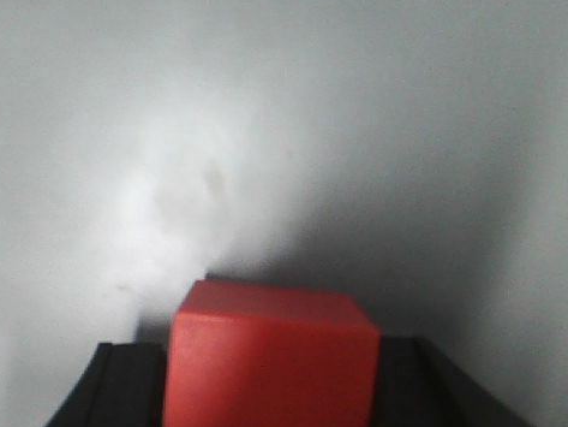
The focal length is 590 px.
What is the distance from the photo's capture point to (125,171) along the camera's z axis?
5.81 inches

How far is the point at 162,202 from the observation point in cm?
14.7

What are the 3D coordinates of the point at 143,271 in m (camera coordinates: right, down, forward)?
(-0.035, 0.014, 0.146)

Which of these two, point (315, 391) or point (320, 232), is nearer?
point (315, 391)

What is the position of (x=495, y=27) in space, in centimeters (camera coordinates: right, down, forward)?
(5.1, -4.5, 14.8)

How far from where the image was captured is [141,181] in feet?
0.483

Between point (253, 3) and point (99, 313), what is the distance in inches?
3.39

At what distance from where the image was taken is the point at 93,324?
0.146 m

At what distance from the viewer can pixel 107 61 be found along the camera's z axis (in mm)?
148

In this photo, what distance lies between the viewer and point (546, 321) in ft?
0.478

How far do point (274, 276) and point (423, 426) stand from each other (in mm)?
64

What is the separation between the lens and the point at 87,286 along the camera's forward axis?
5.78 inches

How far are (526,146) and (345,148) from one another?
0.043 meters

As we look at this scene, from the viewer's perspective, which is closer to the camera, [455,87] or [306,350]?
[306,350]

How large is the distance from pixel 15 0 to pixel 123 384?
10.5cm

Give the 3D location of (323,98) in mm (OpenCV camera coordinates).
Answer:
(10, -29, 148)

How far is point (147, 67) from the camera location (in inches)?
5.84

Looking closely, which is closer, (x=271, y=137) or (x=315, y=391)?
(x=315, y=391)

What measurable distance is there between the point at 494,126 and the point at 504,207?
2.0cm

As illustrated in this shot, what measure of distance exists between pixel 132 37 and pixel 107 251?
0.054 meters

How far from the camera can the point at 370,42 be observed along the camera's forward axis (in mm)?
148
